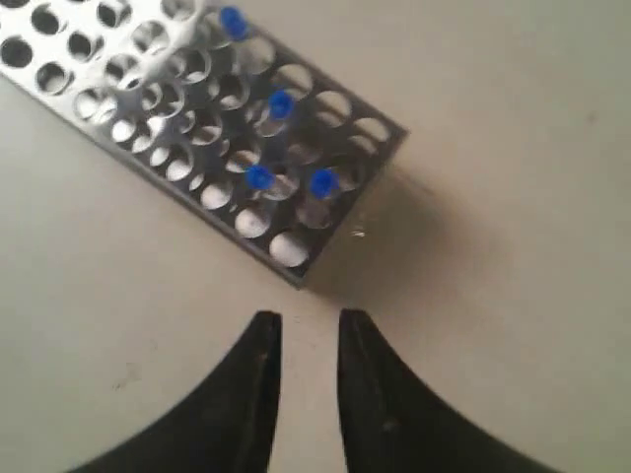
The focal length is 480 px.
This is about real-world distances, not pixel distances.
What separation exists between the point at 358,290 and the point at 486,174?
129 mm

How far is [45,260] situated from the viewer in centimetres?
33.9

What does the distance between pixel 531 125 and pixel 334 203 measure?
0.648 ft

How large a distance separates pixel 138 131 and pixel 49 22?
0.277 ft

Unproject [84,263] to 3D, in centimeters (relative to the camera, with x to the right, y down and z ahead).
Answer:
(-15.9, 3.3, 33.9)

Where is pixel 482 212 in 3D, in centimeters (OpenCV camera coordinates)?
(12.4, -0.3, 35.8)

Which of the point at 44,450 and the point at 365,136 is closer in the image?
the point at 365,136

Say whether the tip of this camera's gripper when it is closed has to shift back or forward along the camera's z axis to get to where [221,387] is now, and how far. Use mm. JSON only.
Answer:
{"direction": "back", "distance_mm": 39}

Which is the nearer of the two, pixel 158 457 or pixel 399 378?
pixel 158 457

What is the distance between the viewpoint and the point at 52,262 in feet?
1.111

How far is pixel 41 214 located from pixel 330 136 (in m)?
0.217

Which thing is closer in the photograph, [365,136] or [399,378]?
[399,378]

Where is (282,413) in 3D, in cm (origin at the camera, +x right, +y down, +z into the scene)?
(-2.1, 13.3, 32.9)

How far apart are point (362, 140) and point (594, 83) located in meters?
0.225

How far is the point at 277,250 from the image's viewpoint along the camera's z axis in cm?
25.9

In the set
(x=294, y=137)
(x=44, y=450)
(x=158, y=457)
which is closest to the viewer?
(x=158, y=457)

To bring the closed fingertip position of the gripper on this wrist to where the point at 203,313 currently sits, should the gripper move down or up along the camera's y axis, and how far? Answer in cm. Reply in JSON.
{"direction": "down", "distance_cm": 3.6}

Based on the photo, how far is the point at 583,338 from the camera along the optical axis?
13.57 inches

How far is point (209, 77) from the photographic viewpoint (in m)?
0.280

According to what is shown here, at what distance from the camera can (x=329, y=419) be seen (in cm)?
33.0

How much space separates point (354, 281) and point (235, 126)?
0.141 meters

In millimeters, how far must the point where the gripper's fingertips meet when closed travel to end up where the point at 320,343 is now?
225

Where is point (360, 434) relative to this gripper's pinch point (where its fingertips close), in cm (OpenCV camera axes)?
(0.9, 0.7, -3.3)

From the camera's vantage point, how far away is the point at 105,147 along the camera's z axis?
27.2cm

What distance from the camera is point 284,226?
0.863 ft

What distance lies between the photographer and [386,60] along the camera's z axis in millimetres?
378

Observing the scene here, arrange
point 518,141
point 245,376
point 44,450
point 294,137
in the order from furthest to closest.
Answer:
point 518,141, point 44,450, point 294,137, point 245,376
